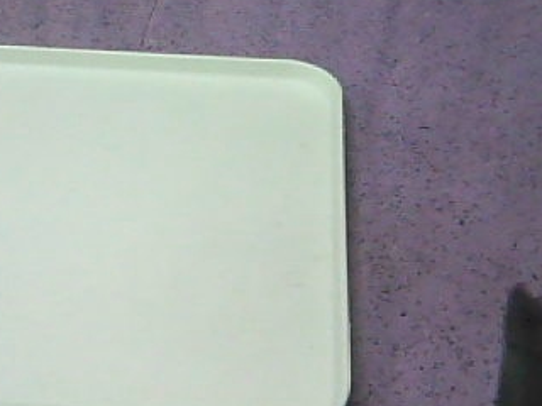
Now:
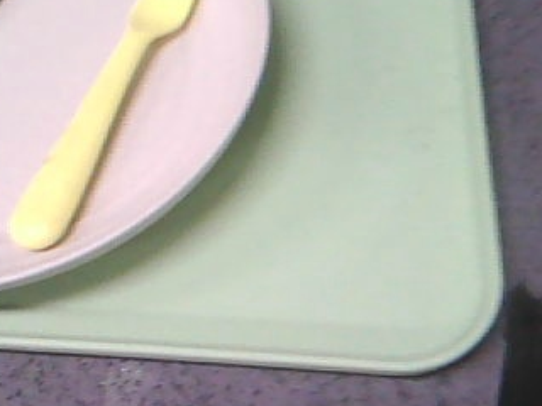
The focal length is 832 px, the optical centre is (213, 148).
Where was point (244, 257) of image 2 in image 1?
[138, 363]
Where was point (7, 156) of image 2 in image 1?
out of view
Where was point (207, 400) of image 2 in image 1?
out of view
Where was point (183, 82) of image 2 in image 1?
[103, 221]
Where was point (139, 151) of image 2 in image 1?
[57, 272]
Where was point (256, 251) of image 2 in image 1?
[149, 358]
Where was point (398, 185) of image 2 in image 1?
[275, 312]
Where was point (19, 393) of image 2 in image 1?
out of view
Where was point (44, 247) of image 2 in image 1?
out of view
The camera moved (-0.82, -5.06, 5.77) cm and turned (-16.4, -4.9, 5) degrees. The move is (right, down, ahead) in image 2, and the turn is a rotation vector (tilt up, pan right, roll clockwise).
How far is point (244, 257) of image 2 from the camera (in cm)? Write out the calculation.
In image 1: (138, 363)
Lens distortion: small
Corrected for the turn = (138, 363) rotated by (16.4, 4.9, -5) degrees = (219, 123)
Shift in y = 123 - 257 = -134 px
Pixels from centre = 123 - 148 = -25 px
Depth = (focal length * move down - pixels from centre * move ahead) / shift = (832 * (-5.06) - (-25) * 5.77) / (-134) = (-4209.92 - (-144.25)) / (-134) = -4065.67 / (-134) = 30.3 cm
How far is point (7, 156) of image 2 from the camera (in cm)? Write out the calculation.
In image 1: out of view, so can't triangulate
Estimated depth: about 33.8 cm
